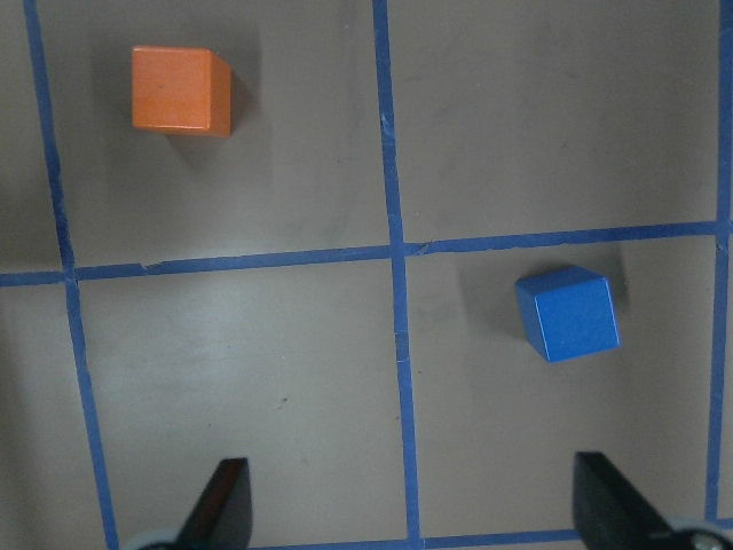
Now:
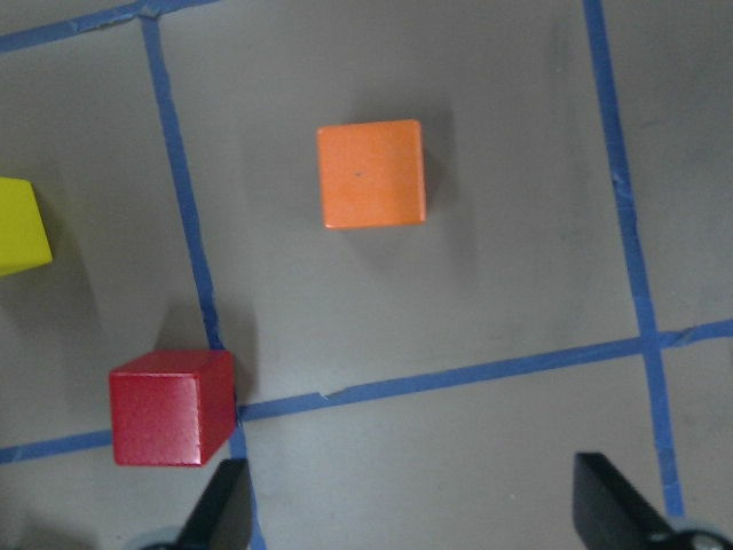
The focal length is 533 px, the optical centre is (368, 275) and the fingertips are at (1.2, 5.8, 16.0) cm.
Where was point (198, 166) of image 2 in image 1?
[54, 69]
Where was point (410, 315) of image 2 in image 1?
[216, 210]
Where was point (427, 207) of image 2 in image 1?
[233, 125]
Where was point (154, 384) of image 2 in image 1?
out of view
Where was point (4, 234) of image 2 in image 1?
out of view
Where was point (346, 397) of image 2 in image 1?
[161, 269]
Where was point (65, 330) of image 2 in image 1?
out of view
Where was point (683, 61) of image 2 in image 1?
[443, 32]
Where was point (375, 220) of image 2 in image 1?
[170, 124]
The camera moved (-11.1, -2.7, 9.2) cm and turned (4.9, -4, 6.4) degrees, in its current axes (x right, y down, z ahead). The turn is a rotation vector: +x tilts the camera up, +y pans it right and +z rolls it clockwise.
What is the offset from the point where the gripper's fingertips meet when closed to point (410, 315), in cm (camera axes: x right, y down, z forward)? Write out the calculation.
Match in image 1: (216, 210)
Lens distortion: small
Corrected for the turn = (216, 210) rotated by (-4.9, 4, -6.4) degrees = (253, 271)
Shift in x = 253 - 410 = -157 px
Pixels from centre = 253 - 368 = -115 px
Depth = (focal length * move right - pixels from centre * move ahead) / shift = (533 * (-11.1) - (-115) * 9.2) / (-157) = (-5916.3 - (-1058)) / (-157) = -4858.3 / (-157) = 30.9 cm
Right of the camera = (x - centre x) * depth / focal length = (410 - 368) * 30.9 / 533 = 2.4 cm
Down from the camera = (y - centre y) * depth / focal length = (315 - 275) * 30.9 / 533 = 2.3 cm
From the fingertips = (right, down, depth) - fingertips = (2.4, 2.3, 30.9) - (1.2, 5.8, 16.0) = (1.2, -3.5, 14.9) cm
Would closing now pinch that exact spot? no
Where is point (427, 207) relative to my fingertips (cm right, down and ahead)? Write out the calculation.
Match in image 1: (233, 125)
Lens distortion: small
Corrected for the turn = (233, 125) rotated by (-4.9, 4, -6.4) degrees = (261, 188)
Shift in x = 261 - 427 = -166 px
Pixels from centre = 261 - 368 = -107 px
Depth = (focal length * move right - pixels from centre * move ahead) / shift = (533 * (-11.1) - (-107) * 9.2) / (-166) = (-5916.3 - (-984.4)) / (-166) = -4931.9 / (-166) = 29.7 cm
Right of the camera = (x - centre x) * depth / focal length = (427 - 368) * 29.7 / 533 = 3.3 cm
Down from the camera = (y - centre y) * depth / focal length = (207 - 275) * 29.7 / 533 = -3.8 cm
From the fingertips = (right, down, depth) - fingertips = (3.3, -3.8, 29.7) - (1.2, 5.8, 16.0) = (2.1, -9.6, 13.7) cm
Would closing now pinch that exact spot? no
